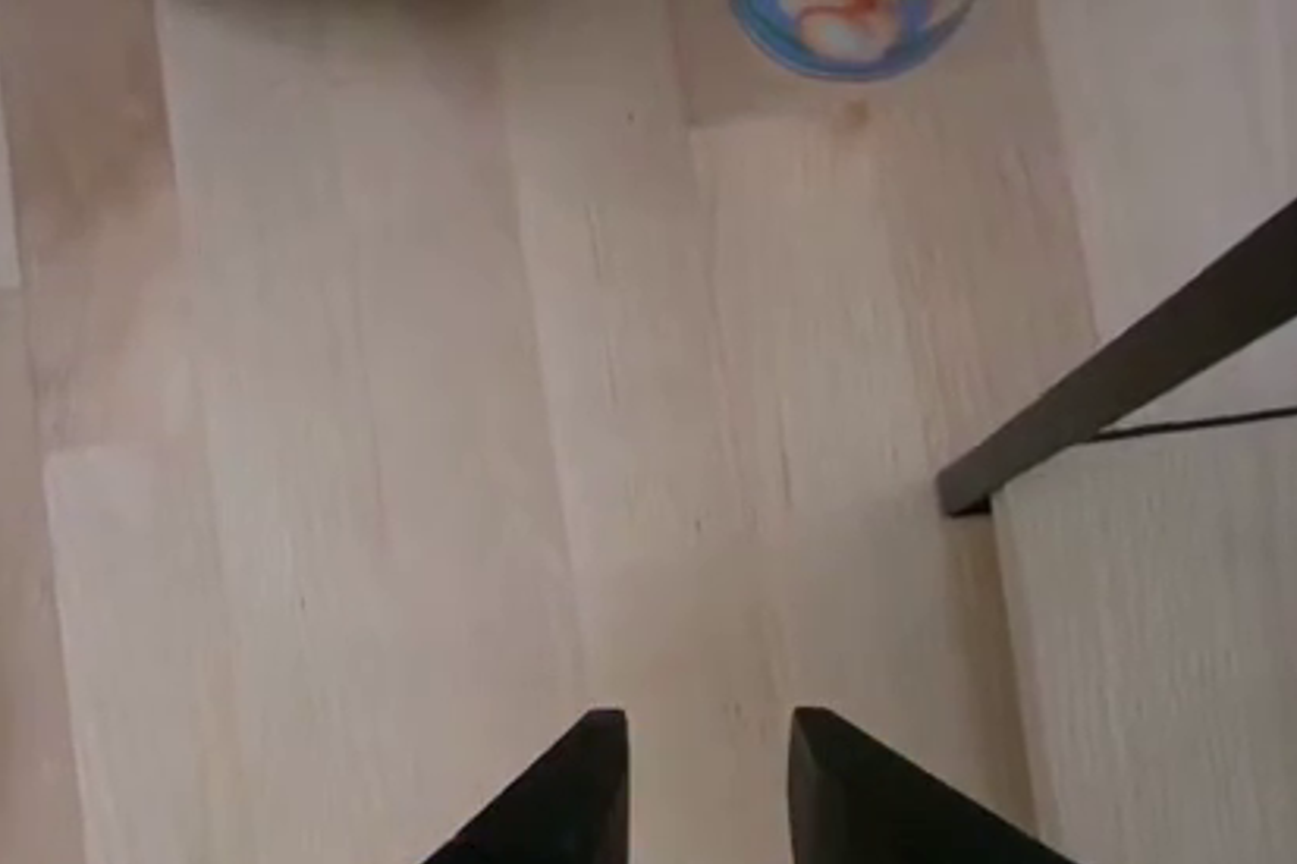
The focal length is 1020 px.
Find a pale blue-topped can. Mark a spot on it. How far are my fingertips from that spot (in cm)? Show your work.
Where the fingertips would meet: at (703, 748), depth ≈ 11.0 cm
Pale blue-topped can: at (811, 39), depth ≈ 25.9 cm
Ahead = object depth - fingertip depth = 25.9 - 11.0 = 14.9 cm
Right of the fingertips ≈ 4.2 cm
Down from the fingertips ≈ -15.5 cm
Distance = √(ahead² + right² + down²) = √(14.9² + 4.2² + (-15.5)²) = 21.9 cm
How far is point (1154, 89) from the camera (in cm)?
25.8
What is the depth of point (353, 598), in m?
0.267
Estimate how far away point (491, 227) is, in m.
0.270
